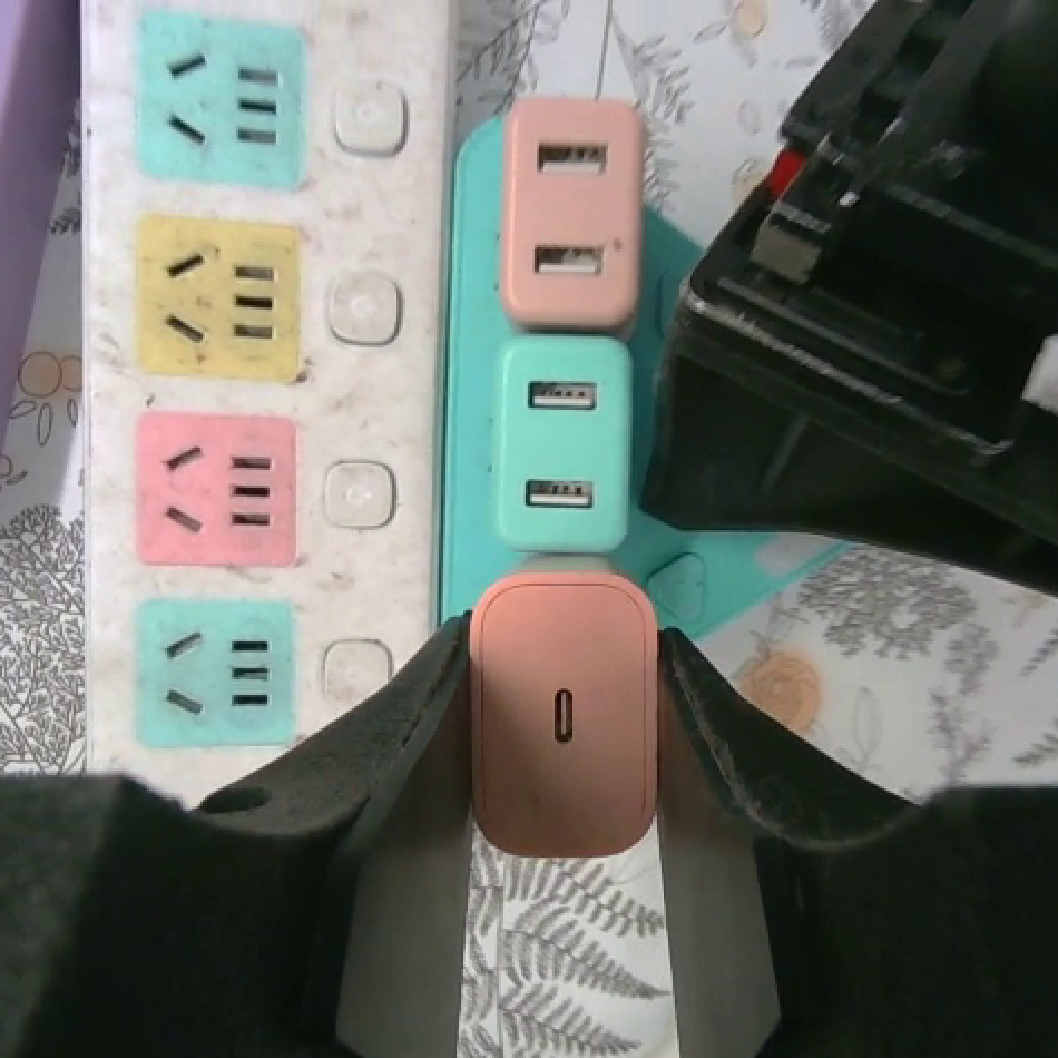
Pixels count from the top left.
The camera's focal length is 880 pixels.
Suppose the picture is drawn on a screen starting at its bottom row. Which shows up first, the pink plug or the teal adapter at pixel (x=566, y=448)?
The pink plug.
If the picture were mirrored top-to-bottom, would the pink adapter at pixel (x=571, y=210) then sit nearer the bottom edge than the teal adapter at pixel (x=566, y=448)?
Yes.
